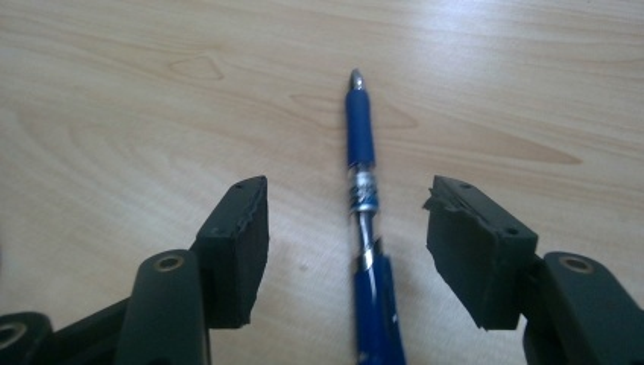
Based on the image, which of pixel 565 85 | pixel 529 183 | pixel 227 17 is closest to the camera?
pixel 529 183

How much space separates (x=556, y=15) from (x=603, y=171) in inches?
4.04

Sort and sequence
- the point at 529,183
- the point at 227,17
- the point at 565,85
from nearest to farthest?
the point at 529,183, the point at 565,85, the point at 227,17

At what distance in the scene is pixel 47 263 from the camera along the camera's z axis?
126 mm

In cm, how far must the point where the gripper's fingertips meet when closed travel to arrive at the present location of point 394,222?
3.1

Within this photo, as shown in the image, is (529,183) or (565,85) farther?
(565,85)

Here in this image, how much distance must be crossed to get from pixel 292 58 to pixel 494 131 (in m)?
0.107

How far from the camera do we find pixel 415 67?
171mm

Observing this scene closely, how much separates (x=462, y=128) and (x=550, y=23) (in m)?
0.097

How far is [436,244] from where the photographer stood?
0.090 meters

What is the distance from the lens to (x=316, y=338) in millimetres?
114

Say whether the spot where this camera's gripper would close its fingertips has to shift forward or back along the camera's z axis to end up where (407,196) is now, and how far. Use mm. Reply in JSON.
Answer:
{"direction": "forward", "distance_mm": 26}

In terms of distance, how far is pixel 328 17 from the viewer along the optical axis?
18.9 cm

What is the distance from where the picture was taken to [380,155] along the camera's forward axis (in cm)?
14.7

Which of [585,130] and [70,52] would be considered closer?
[585,130]

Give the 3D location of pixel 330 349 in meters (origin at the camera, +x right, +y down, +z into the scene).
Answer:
(0.003, 0.057, 0.113)

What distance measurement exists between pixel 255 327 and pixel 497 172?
0.385 ft

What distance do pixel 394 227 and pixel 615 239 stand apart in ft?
0.286

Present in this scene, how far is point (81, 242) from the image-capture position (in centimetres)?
13.0

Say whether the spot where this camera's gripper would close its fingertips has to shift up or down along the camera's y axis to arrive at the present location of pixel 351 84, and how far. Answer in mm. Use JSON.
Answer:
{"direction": "up", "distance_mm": 55}

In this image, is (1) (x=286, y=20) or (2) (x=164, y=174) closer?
(2) (x=164, y=174)

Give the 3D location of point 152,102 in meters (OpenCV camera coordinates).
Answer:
(-0.083, -0.039, 0.162)

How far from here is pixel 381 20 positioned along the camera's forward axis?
0.188 m

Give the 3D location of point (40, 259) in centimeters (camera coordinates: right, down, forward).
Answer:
(-10.9, 3.0, 12.7)

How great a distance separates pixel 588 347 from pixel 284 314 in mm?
90

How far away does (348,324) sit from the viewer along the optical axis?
0.380 ft

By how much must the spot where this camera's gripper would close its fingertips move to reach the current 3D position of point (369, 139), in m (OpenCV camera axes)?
(0.012, -0.025, 0.030)
